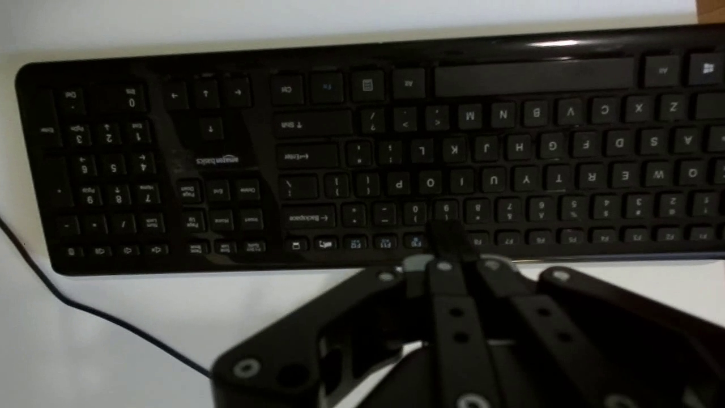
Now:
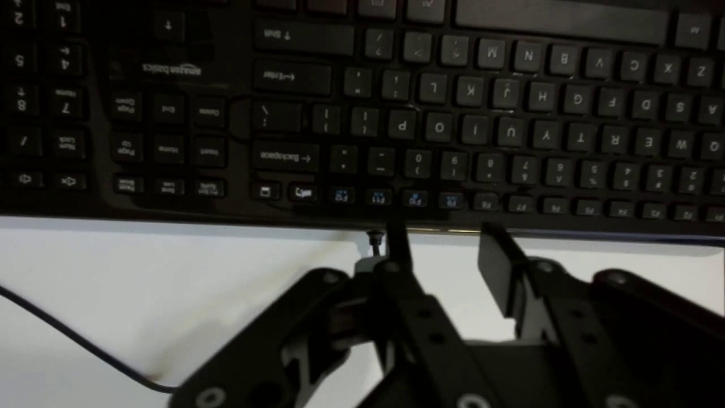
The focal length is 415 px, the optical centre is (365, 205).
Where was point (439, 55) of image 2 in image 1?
[424, 124]
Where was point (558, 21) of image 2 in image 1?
[528, 81]
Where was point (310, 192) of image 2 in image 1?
[331, 243]
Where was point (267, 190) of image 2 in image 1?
[297, 244]
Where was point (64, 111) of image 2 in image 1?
[147, 200]
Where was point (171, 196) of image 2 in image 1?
[228, 254]
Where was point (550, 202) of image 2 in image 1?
[535, 235]
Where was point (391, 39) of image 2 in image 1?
[382, 116]
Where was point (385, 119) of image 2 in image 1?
[384, 181]
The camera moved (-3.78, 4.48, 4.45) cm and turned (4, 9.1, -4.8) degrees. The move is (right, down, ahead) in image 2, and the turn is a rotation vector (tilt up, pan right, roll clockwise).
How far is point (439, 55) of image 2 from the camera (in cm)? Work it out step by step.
In image 1: (424, 124)
Lens distortion: small
Corrected for the turn = (424, 124) rotated by (-4, -9.1, 4.8) degrees = (363, 157)
Shift in y = 157 - 55 = 102 px
Pixels from centre = 157 - 205 = -48 px
Depth = (focal length * move down - pixels from centre * move ahead) / shift = (415 * 4.48 - (-48) * 4.45) / 102 = (1859.2 - (-213.6)) / 102 = 2072.8 / 102 = 20.3 cm
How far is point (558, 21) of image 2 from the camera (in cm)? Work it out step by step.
In image 1: (528, 81)
Lens distortion: small
Corrected for the turn = (528, 81) rotated by (-4, -9.1, 4.8) degrees = (462, 128)
Shift in y = 128 - 21 = 107 px
Pixels from centre = 128 - 205 = -77 px
Depth = (focal length * move down - pixels from centre * move ahead) / shift = (415 * 4.48 - (-77) * 4.45) / 107 = (1859.2 - (-342.65)) / 107 = 2201.85 / 107 = 20.6 cm
